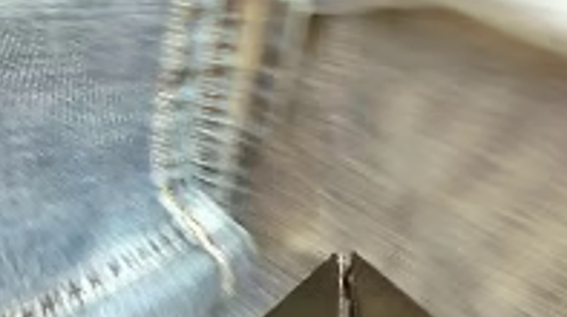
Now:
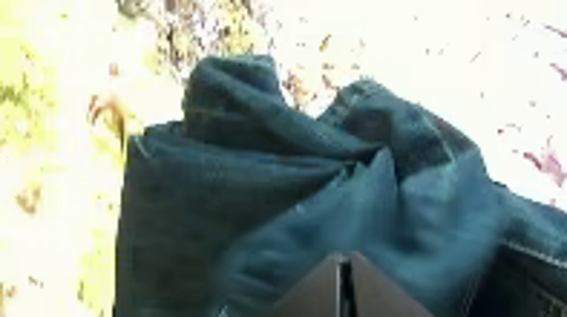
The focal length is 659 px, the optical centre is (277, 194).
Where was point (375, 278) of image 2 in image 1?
on the gripper
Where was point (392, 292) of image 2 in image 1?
on the gripper
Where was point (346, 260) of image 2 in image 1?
on the gripper
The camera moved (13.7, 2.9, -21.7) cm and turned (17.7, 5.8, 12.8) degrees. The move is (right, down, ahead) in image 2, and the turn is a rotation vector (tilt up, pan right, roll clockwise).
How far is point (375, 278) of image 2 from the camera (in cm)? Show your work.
Match in image 1: it moves with the camera, so can't triangulate
Depth by eye ≈ 14.7 cm
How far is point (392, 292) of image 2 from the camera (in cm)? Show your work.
Match in image 1: it moves with the camera, so can't triangulate
Depth by eye ≈ 13.9 cm
